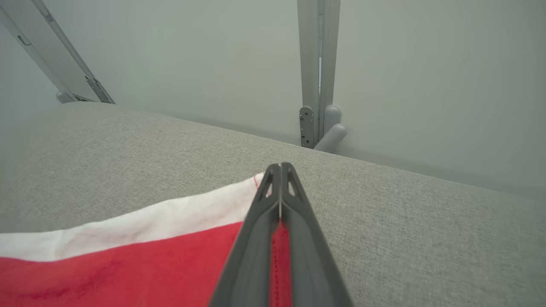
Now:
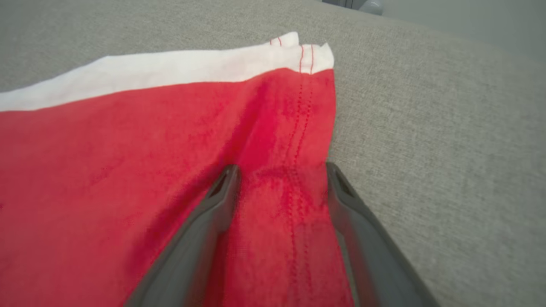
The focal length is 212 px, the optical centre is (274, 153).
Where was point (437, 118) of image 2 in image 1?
[369, 243]
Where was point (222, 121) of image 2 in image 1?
[204, 250]
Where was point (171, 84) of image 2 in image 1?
[170, 216]
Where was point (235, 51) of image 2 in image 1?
[221, 189]
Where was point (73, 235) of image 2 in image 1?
out of view
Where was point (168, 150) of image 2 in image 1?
[160, 277]
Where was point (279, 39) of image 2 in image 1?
[254, 177]
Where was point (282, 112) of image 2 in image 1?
hidden
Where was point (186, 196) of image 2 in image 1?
out of view
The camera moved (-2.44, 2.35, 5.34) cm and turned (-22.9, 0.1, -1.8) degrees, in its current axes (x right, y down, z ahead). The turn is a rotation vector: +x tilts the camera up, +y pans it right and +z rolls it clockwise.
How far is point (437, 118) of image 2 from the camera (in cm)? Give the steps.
Match in image 1: (369, 243)
Lens distortion: small
With the camera's turn undone = (369, 243) rotated by (22.9, -0.1, 1.8) degrees = (359, 156)
Disparity in x = 359 - 437 = -78 px
Pixels from centre = 359 - 274 = 85 px
Depth = (focal length * move right - pixels from centre * move ahead) / disparity = (212 * (-2.44) - 85 * 5.34) / (-78) = (-517.28 - 453.9) / (-78) = -971.18 / (-78) = 12.5 cm
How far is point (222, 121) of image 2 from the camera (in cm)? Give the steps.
Match in image 1: (204, 250)
Lens distortion: small
With the camera's turn undone = (204, 250) rotated by (22.9, -0.1, 1.8) degrees = (208, 157)
Disparity in y = 157 - 121 = 36 px
Pixels from centre = 157 - 153 = 4 px
Depth = (focal length * move down - pixels from centre * move ahead) / disparity = (212 * 2.35 - 4 * 5.34) / 36 = (498.2 - 21.36) / 36 = 476.84 / 36 = 13.2 cm
